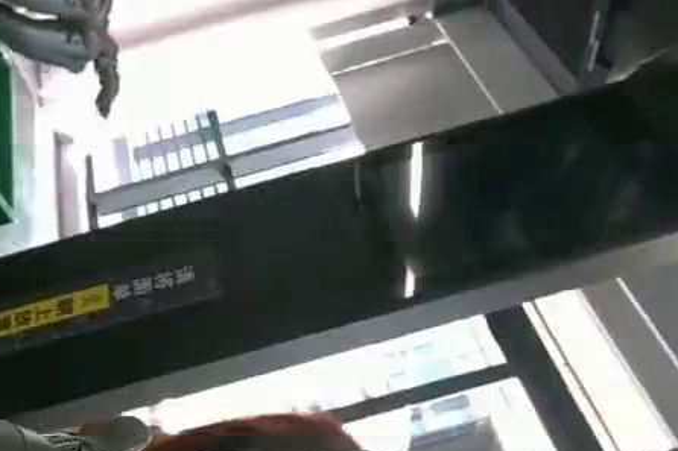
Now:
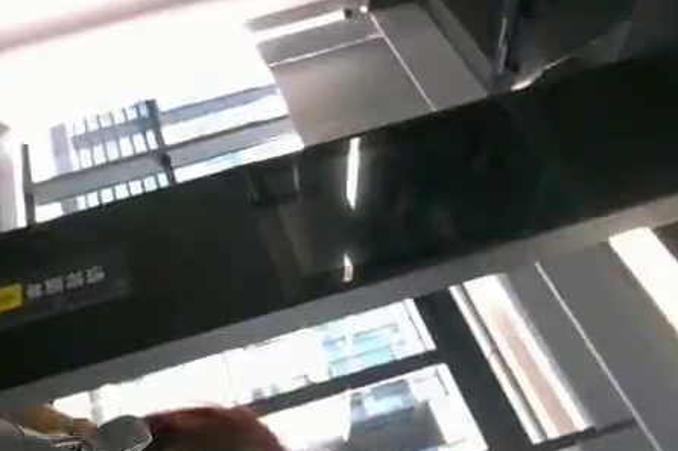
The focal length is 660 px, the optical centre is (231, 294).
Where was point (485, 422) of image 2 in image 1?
[559, 441]
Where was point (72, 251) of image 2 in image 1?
[160, 250]
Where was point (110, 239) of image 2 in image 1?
[199, 238]
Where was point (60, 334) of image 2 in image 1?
[148, 337]
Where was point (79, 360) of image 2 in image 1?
[169, 365]
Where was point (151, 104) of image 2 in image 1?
[212, 115]
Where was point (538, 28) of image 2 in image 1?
[637, 20]
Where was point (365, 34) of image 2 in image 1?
[430, 40]
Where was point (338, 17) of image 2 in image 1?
[402, 24]
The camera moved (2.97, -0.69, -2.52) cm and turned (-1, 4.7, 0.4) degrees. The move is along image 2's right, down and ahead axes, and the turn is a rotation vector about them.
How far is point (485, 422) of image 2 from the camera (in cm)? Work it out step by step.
Match in image 1: (559, 441)
Lens distortion: small
With the camera's turn undone = (559, 441) rotated by (1, -4.7, -0.4) degrees = (494, 422)
Disparity in x = 494 - 485 = 9 px, too small to triangulate
Depth ~ 257.7 cm
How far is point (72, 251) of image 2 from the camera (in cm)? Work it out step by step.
Match in image 1: (160, 250)
Lens distortion: small
With the camera's turn undone = (160, 250) rotated by (1, -4.7, -0.4) degrees = (104, 238)
Disparity in x = 104 - 72 = 32 px
Pixels from centre = 104 - 231 = -127 px
Depth = (focal length * move right - pixels from centre * move ahead) / disparity = (660 * 2.97 - (-127) * (-2.52)) / 32 = (1960.2 - 320.04) / 32 = 1640.16 / 32 = 51.3 cm
